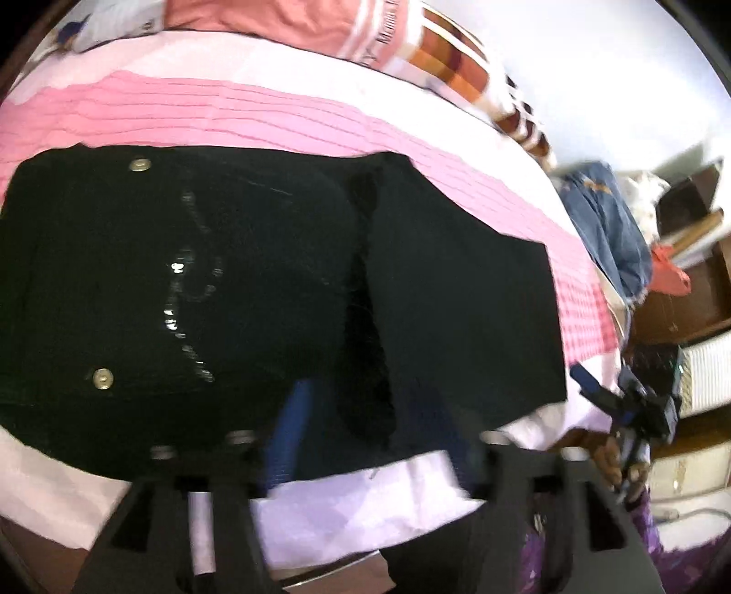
<question>So is point (233, 188) further from the camera than 10 in, would you say? Write 1 for yes and 0 for no.</question>
<answer>0</answer>
<question>Which is the more faraway one, point (538, 192) or point (309, 190)?</question>
<answer>point (538, 192)</answer>
<question>What's the depth to point (455, 350)? Measure in inches. Leave out the unit.</question>
<answer>8.1</answer>
<question>What is the depth value of point (202, 114)? Measure in inches. Leave out the unit.</question>
<answer>6.6</answer>
<question>What distance separates point (361, 282) from the camera? Measure in inches. Leave out the unit.</question>
<answer>7.0</answer>
<question>How far back from the lens is point (316, 335)? Measure in inches. Leave out the unit.</question>
<answer>6.1</answer>
